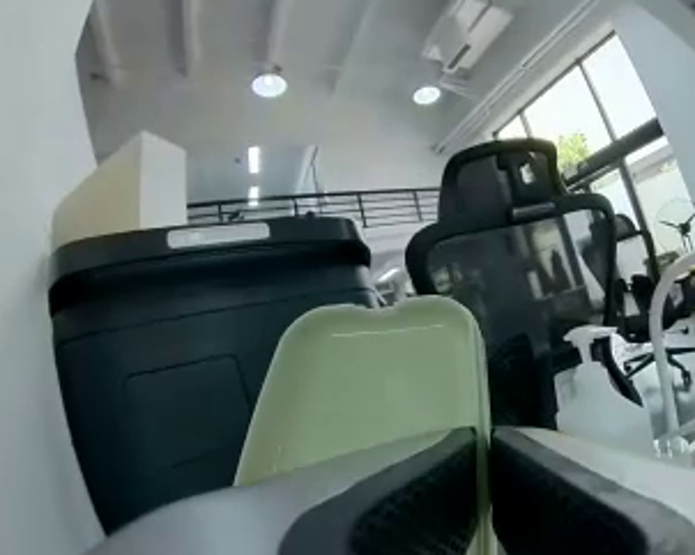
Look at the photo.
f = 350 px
Operator: Which is the more distant of the point at [521, 120] and the point at [629, 254]?
Robot: the point at [521, 120]
Operator: Between the point at [369, 201] and the point at [558, 84], what's closest to the camera?
Robot: the point at [558, 84]
Operator: Depth-wise, which is further back, the point at [327, 155] or the point at [456, 3]?
Robot: the point at [327, 155]
Operator: What's the depth to the point at [484, 42]? (in cm) Say it as you would aloud.
Robot: five hundred fourteen centimetres
Operator: Please compute the straight-line distance between the point at [629, 254] and the point at [369, 201]. (in cm) Say it as you would aloud.
Robot: five hundred forty-two centimetres
